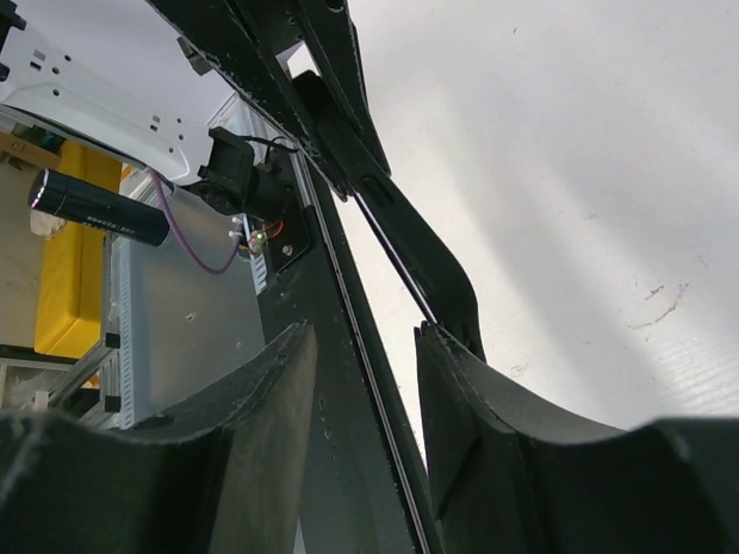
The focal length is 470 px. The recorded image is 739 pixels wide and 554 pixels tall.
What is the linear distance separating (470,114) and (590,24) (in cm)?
13.1

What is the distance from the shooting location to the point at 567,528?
4.6 cm

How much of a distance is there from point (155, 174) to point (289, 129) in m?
0.407

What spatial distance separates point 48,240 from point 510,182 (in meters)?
2.946

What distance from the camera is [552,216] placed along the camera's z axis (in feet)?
1.300

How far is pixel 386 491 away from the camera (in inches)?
16.77

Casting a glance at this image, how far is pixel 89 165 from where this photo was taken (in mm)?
2624

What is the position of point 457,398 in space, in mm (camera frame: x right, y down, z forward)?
(16, 22, 86)

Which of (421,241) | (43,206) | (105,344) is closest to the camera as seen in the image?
(421,241)

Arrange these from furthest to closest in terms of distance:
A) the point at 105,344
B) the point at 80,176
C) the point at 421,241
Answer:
the point at 80,176 > the point at 105,344 > the point at 421,241

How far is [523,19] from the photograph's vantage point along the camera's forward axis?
0.469 meters

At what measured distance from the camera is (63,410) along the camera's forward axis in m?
0.910

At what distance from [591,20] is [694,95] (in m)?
0.127

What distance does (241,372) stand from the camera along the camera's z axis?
0.326 feet

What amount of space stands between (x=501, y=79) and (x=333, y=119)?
0.340 m

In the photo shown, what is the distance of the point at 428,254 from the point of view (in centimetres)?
14.5

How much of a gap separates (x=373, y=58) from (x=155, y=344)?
562mm

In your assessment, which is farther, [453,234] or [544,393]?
[453,234]

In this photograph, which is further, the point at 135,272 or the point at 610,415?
the point at 135,272

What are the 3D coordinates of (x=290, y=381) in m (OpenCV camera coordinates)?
(-0.017, 0.022, 0.099)

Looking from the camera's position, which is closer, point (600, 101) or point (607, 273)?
point (607, 273)

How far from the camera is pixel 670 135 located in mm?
354

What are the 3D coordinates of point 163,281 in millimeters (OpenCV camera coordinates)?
(-358, 8, 805)
